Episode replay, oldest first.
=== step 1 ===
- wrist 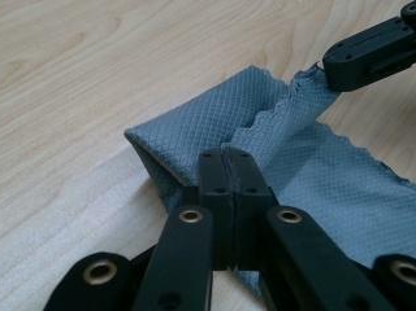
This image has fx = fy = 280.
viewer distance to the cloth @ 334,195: 169 millimeters
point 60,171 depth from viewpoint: 144 millimeters
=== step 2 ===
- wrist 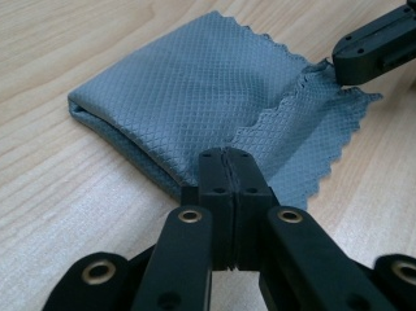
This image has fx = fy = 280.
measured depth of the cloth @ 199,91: 133 millimeters
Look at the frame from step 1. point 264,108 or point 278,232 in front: point 278,232
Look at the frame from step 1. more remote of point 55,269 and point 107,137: point 107,137
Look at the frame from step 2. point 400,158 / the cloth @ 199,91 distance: 116 millimeters
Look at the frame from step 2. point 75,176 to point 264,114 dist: 87 millimeters
